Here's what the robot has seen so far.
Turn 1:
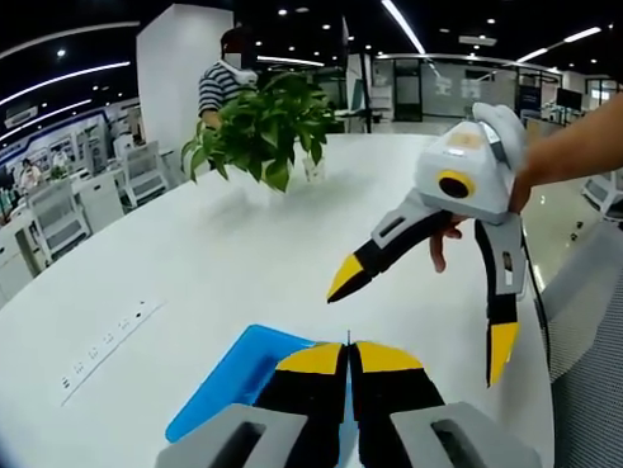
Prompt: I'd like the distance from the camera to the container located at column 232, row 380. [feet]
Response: 0.8 ft

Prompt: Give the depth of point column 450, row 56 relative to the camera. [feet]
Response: 14.3 ft

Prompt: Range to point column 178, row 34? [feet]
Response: 7.7 ft

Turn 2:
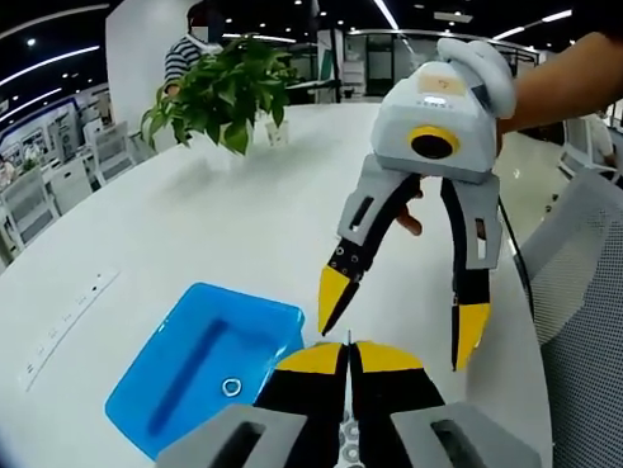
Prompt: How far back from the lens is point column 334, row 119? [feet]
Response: 3.6 ft

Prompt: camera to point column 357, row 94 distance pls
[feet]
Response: 17.9 ft

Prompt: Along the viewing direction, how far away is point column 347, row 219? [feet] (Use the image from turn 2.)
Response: 0.6 ft

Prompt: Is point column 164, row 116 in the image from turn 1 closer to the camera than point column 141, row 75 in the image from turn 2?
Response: No

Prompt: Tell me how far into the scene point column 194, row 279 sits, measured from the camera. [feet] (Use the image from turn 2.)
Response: 1.1 ft

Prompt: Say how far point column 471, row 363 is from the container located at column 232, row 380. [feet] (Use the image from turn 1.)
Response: 0.9 ft

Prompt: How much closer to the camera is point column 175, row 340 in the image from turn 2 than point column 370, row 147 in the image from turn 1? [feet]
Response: 3.4 ft

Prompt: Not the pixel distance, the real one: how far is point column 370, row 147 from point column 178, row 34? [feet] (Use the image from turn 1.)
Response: 10.0 ft

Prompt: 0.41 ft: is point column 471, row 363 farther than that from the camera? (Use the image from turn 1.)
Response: Yes

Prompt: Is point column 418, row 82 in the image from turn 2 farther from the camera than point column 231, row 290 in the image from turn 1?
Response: No

